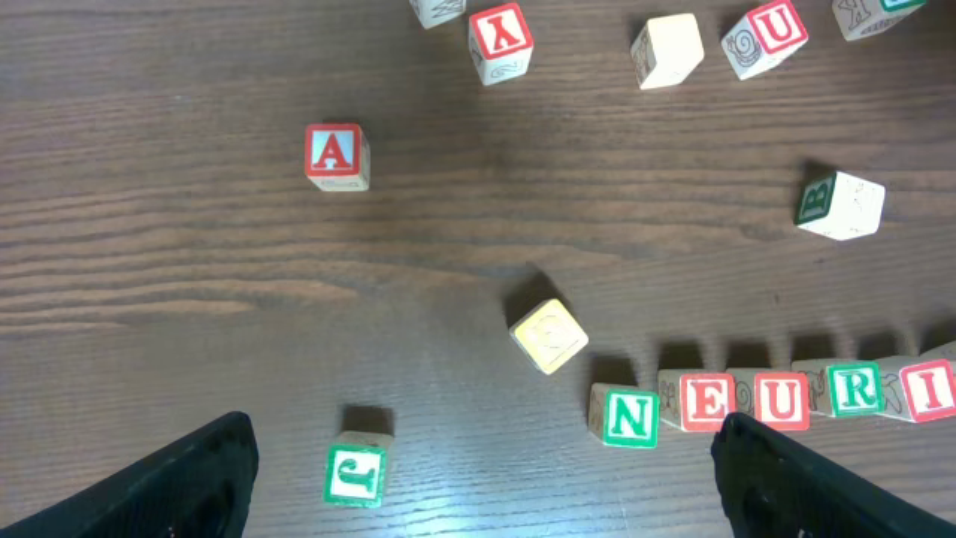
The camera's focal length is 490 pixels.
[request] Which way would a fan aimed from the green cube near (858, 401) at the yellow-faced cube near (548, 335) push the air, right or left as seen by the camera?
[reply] left
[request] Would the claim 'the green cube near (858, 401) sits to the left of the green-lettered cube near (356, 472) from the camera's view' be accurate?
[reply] no
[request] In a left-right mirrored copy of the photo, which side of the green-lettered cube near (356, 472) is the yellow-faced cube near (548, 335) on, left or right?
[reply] left
